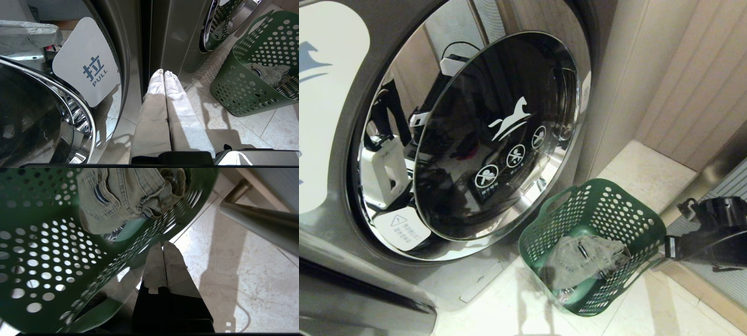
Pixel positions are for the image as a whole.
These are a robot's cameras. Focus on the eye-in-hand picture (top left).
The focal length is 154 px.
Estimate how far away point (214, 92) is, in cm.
74.1
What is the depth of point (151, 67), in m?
0.361
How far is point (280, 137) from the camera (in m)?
0.685
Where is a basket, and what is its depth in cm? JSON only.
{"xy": [245, 93], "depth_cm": 55.4}
